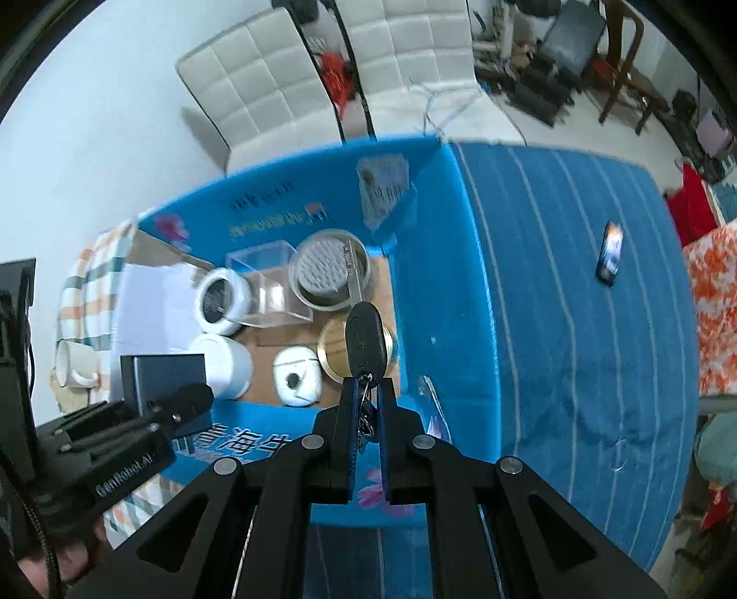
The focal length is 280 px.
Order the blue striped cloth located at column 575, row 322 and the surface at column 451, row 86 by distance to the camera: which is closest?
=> blue striped cloth located at column 575, row 322
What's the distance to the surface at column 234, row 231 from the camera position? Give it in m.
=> 0.262
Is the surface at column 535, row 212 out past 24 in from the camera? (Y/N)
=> N
